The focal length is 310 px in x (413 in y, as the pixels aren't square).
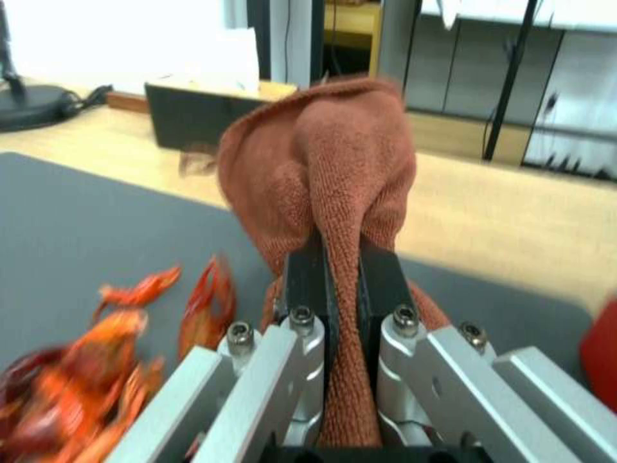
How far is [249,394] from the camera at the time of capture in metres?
0.065

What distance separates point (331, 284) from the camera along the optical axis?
10.6 cm

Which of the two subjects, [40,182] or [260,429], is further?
[40,182]

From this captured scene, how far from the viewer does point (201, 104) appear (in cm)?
48.5

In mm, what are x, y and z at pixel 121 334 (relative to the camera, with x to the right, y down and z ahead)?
(-133, 54, 219)

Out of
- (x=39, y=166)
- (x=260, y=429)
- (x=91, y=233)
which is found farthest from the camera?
(x=39, y=166)

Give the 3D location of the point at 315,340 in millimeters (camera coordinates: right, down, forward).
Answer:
(2, 22, 84)

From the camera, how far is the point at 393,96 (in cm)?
15.9

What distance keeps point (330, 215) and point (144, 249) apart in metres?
0.305

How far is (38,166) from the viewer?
49.9 cm

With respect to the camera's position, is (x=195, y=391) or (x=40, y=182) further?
(x=40, y=182)

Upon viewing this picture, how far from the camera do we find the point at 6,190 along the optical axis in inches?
17.54

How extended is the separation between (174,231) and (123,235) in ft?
0.197

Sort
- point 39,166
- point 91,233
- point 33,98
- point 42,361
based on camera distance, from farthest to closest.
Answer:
point 33,98 → point 39,166 → point 91,233 → point 42,361

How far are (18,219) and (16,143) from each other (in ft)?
0.809

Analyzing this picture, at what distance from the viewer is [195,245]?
14.20 inches

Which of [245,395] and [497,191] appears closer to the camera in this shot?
[245,395]

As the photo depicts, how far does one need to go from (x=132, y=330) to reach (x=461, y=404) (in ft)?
0.735

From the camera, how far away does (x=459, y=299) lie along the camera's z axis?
0.304 meters

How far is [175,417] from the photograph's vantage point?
66mm

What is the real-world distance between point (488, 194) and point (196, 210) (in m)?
0.407

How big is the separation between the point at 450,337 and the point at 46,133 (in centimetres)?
76.5

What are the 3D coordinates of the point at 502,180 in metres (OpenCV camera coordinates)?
(0.294, -0.060, 0.473)
